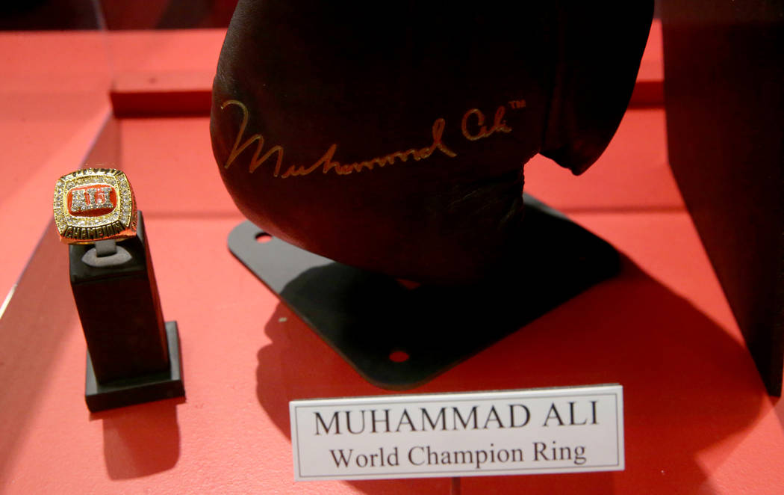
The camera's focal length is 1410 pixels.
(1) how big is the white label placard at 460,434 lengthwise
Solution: 0.095 m
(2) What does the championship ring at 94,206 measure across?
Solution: 0.027 m
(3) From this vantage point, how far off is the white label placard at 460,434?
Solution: 0.407 m
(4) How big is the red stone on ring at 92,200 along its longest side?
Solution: 0.016 m
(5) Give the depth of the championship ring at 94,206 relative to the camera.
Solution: 0.454 m
